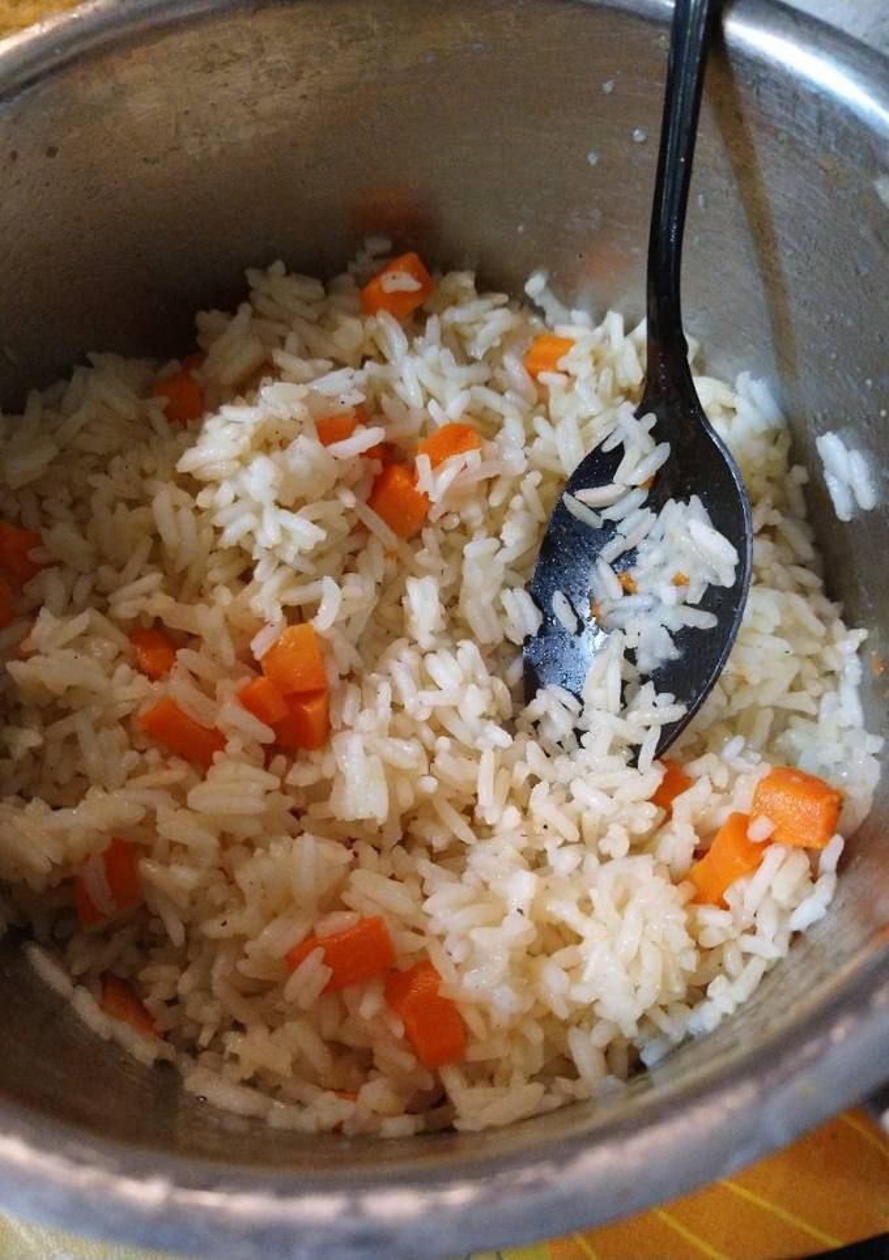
The orange carrot cube at (798, 807): how wide?
=> 1.4cm
The diced carrot at (351, 953) length?
=> 1.9cm
What's the straight distance from the orange carrot cube at (798, 807) over to the diced carrot at (351, 953)?
=> 8.7cm
At what distance from the camera does the diced carrot at (351, 953) appear?
=> 31.9cm
Estimate the distance from the camera to the orange carrot cube at (798, 807).
=> 32.7cm
